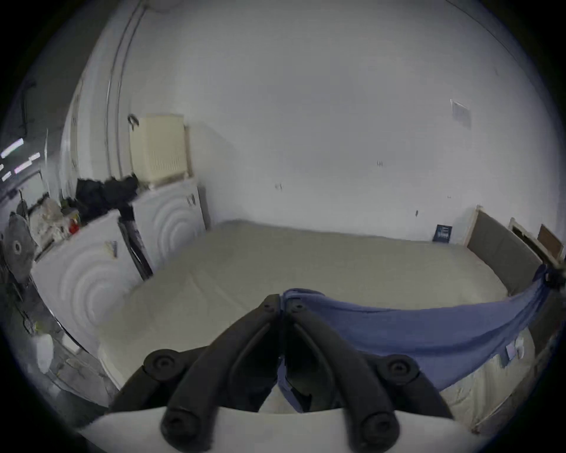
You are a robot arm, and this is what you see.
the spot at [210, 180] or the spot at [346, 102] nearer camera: The spot at [346, 102].
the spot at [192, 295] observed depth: 57.2 cm.
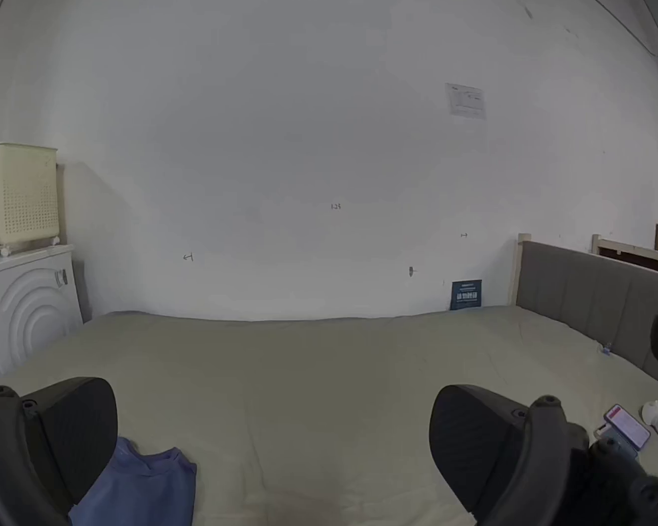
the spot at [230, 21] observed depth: 91.3 cm.
